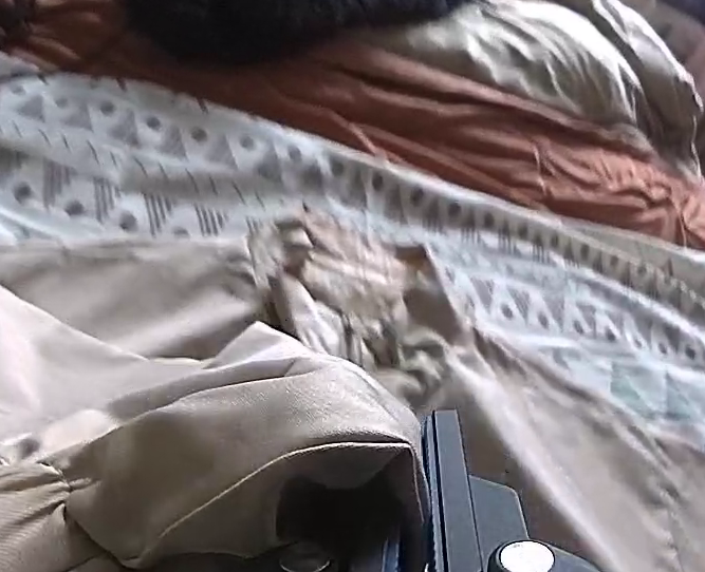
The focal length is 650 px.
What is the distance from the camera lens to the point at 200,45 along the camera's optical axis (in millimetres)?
623

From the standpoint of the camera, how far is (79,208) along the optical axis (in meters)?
0.483

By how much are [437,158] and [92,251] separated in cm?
41.4

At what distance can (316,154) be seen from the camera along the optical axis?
0.613 m

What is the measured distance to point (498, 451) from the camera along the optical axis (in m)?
0.473

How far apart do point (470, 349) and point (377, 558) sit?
1.517ft

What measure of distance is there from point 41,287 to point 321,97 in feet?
1.288

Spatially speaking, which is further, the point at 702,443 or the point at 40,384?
the point at 702,443

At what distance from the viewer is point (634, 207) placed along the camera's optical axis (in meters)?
0.828

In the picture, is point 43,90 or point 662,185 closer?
point 43,90

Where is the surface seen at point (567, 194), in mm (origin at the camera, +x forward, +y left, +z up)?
(793, -275, 117)

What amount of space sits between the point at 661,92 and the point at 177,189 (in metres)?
0.894

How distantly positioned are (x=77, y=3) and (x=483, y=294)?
522mm

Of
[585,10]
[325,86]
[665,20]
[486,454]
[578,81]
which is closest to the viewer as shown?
[486,454]

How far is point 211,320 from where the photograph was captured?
455 millimetres

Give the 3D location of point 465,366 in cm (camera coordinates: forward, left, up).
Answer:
(51.4, -9.1, -6.6)

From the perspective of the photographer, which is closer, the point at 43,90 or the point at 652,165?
the point at 43,90

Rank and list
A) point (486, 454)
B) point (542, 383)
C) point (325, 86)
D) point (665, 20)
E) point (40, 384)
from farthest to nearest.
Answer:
point (665, 20), point (325, 86), point (542, 383), point (486, 454), point (40, 384)

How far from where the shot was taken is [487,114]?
2.588 feet

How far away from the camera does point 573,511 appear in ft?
1.525

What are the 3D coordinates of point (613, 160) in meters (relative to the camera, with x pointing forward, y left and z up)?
(0.889, -0.386, 0.185)

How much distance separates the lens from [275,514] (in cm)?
9.2

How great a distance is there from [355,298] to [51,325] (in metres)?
0.246
